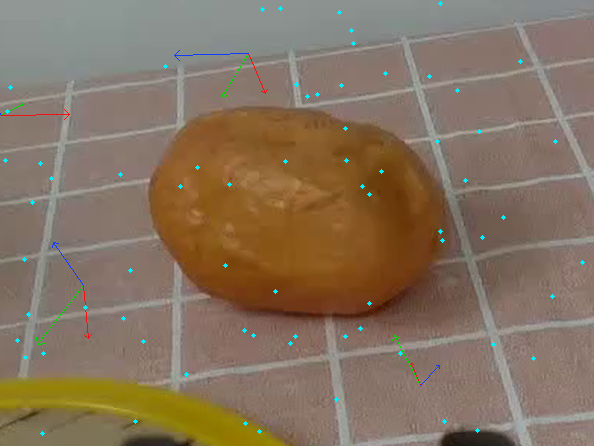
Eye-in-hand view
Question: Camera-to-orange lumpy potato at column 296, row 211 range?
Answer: 40.2 centimetres

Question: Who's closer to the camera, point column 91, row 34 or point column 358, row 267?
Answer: point column 358, row 267

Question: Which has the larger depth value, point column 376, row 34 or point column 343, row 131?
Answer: point column 376, row 34

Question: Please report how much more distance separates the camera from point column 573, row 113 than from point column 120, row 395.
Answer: 13.5 centimetres

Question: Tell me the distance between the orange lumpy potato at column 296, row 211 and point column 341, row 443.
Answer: 6.8 centimetres

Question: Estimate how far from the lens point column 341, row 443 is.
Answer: 38.7 centimetres

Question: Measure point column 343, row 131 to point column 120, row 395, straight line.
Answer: 10.4 centimetres

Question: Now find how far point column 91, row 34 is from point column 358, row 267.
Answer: 24.3 centimetres

